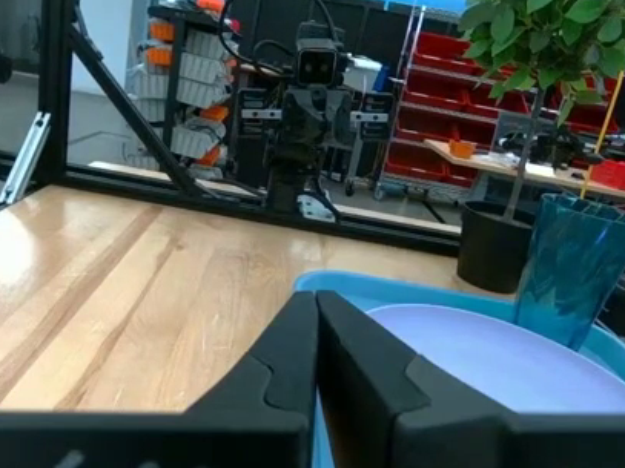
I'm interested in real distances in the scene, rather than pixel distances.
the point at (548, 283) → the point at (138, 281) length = 39 cm
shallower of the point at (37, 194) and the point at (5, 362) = the point at (5, 362)
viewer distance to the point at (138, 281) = 49 cm
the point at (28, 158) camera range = 62 cm
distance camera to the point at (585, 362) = 45 cm
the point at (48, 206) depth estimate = 62 cm
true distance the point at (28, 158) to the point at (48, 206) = 7 cm
